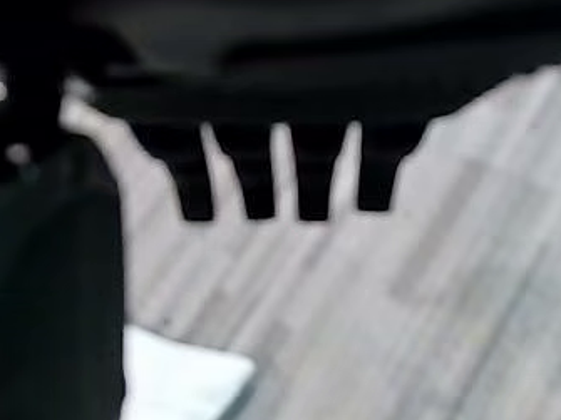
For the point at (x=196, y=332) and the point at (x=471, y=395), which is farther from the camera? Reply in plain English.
It would be the point at (x=196, y=332).
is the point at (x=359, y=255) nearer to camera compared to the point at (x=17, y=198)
Nope
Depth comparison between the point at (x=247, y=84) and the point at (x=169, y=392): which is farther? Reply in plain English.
the point at (x=169, y=392)
